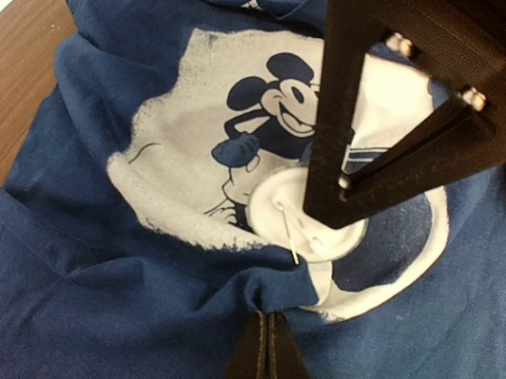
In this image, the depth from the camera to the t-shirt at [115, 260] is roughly 0.135 m.
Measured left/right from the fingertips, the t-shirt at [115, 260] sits 0.072 m left.
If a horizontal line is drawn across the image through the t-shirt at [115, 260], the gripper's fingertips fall below it.
